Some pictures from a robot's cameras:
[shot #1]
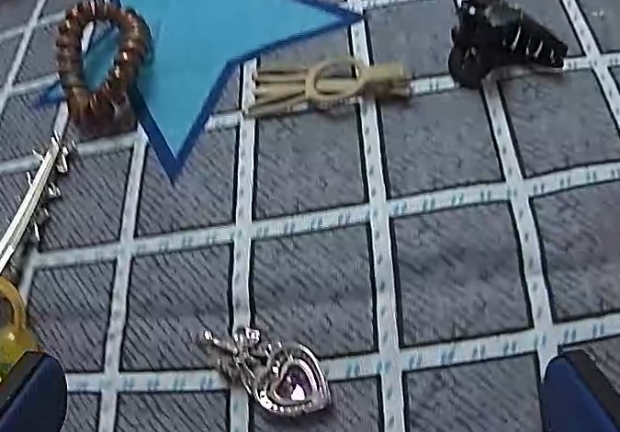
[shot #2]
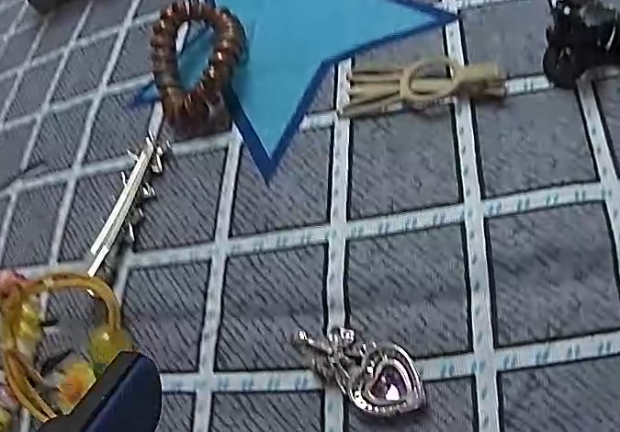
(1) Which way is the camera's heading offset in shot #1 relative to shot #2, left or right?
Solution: Right.
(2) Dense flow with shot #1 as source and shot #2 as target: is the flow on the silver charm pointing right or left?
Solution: Right.
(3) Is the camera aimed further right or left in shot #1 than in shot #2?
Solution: Right.
